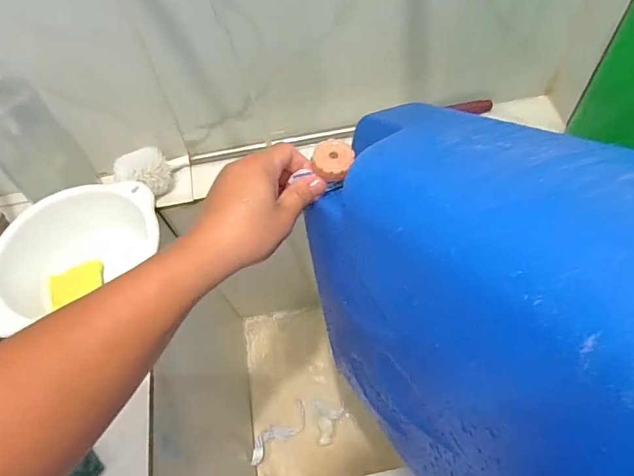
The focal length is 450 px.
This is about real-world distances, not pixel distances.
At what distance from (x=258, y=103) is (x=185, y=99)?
105 mm

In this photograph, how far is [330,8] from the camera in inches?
22.24

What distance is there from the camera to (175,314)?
12.26 inches

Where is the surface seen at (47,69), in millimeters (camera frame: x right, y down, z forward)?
(-364, -227, 607)

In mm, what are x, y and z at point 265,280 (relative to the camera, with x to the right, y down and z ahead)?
(-159, 129, 1376)

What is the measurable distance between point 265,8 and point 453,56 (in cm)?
28.2

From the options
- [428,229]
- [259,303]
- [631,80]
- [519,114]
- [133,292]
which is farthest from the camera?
[259,303]

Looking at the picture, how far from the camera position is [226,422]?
846 millimetres

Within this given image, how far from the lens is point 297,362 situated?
3.164 ft

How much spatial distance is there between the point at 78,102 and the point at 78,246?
223mm

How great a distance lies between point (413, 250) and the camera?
27.5 centimetres

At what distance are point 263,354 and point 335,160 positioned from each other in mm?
674

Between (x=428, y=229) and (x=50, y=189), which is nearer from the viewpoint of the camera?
(x=428, y=229)

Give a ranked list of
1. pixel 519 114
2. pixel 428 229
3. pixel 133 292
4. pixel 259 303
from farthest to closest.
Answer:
pixel 259 303 → pixel 519 114 → pixel 133 292 → pixel 428 229

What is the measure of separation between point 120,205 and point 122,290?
34.0 cm

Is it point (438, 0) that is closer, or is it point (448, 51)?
point (438, 0)

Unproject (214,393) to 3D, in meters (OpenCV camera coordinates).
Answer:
(-0.188, 0.285, 0.826)

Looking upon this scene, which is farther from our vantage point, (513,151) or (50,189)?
(50,189)

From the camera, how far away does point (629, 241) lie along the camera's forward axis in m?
0.187

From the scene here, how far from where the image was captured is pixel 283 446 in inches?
33.89

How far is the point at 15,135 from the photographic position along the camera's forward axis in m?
0.570

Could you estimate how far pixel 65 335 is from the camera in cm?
27.5

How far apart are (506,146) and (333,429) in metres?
0.722
